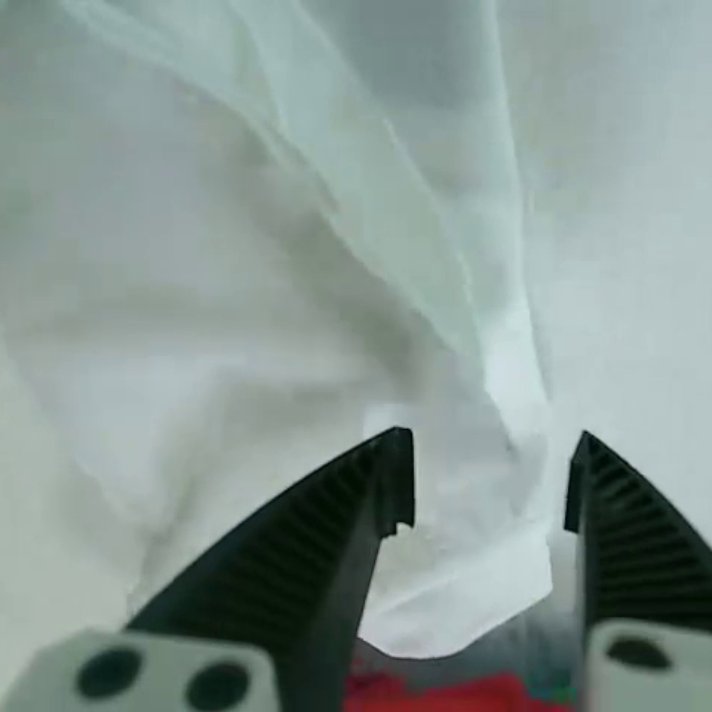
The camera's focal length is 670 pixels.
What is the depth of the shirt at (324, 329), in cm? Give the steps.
Real size ~ 12.2 cm
Edges: (0, 329), (533, 329)
Size in pixels = 533 - 0 = 533 px
Depth = focal length * real size / size in pixels = 670 * 12.2 / 533 = 15.3 cm
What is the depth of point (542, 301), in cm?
16.7
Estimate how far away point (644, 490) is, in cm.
11.1
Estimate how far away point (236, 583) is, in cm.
8.9
